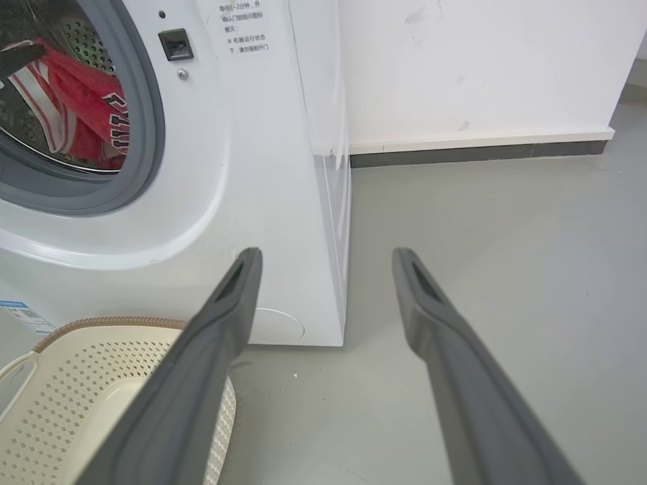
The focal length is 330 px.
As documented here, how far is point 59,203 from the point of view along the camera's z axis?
0.399m

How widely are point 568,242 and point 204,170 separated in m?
0.721

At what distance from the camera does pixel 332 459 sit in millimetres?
459

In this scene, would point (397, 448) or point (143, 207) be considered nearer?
point (143, 207)

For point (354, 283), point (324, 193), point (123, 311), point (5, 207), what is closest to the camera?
point (324, 193)

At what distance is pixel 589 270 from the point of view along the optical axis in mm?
621

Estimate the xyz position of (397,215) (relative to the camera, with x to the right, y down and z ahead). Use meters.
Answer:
(0.181, -0.067, 0.808)

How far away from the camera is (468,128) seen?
86.2cm

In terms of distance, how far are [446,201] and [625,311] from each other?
0.413m

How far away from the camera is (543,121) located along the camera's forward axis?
2.704 ft

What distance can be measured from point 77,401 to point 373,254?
1.959 ft

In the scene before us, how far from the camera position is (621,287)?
58.2 cm

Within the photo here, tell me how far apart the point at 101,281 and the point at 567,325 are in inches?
29.40

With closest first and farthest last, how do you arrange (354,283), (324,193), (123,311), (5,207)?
(324,193) < (5,207) < (123,311) < (354,283)

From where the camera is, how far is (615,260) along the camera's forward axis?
62.7cm

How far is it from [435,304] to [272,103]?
23.5 cm

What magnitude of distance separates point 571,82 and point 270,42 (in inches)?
33.29

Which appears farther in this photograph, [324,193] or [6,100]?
[6,100]

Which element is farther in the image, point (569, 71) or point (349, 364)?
point (569, 71)

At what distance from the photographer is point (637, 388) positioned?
463 mm

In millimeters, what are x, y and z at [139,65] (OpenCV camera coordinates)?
(-156, -151, 273)

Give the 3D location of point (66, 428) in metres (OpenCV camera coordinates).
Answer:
(-0.401, 0.291, 0.495)

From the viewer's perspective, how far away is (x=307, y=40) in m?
0.282
